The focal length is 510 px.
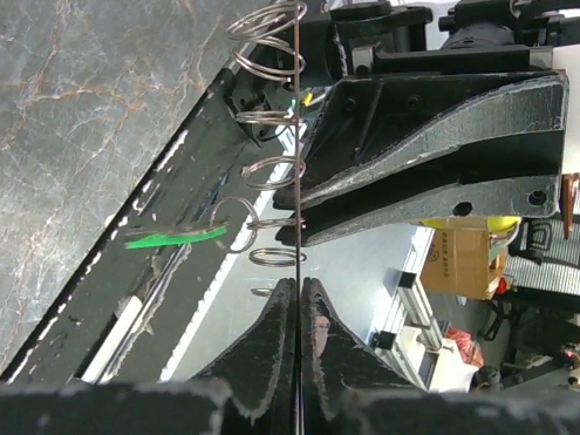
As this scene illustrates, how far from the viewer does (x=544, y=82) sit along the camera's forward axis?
0.639ft

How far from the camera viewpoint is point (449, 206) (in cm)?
21.7

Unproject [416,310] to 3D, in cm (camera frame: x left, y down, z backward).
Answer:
(-22.2, 16.2, -87.8)

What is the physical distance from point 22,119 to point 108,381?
194mm

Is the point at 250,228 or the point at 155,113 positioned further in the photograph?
the point at 250,228

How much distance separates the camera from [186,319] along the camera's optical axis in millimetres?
439

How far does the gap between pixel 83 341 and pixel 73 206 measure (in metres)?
0.096

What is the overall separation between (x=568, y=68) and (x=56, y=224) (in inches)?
12.10

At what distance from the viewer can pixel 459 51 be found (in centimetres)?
22.5

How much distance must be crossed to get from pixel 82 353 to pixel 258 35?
1.009ft

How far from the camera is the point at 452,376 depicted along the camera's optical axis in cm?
98.3

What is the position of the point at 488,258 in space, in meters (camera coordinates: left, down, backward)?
(-1.156, 0.239, -2.911)

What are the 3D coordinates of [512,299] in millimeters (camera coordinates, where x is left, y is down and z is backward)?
(-1847, 680, -4125)

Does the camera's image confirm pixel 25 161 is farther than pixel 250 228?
No

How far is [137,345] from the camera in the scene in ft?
1.304

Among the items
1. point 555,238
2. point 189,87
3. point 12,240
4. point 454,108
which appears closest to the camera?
point 454,108

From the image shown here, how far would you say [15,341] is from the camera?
12.61 inches

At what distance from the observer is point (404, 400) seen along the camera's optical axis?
0.107 feet

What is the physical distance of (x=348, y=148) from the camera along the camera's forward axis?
211 millimetres

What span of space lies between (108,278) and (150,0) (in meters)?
0.208

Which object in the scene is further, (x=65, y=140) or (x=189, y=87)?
(x=189, y=87)

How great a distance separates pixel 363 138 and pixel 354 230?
0.038 metres

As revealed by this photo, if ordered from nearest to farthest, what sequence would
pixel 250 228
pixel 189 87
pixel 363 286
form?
pixel 189 87, pixel 250 228, pixel 363 286
